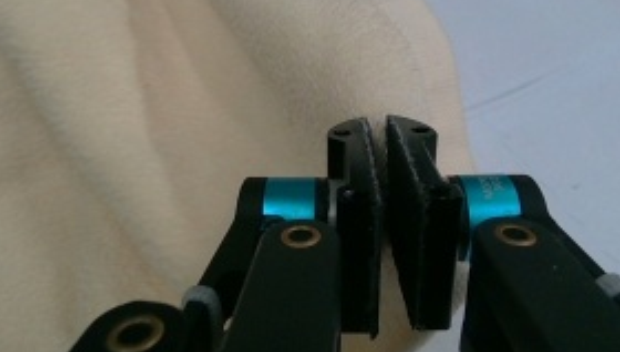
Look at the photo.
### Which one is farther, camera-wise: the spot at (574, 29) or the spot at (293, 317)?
The spot at (574, 29)

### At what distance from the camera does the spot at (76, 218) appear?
Approximately 187 mm

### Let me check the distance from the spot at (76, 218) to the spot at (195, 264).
Approximately 55 mm

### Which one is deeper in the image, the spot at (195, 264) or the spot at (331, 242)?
The spot at (195, 264)

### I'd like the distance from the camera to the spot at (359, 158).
Approximately 92 mm

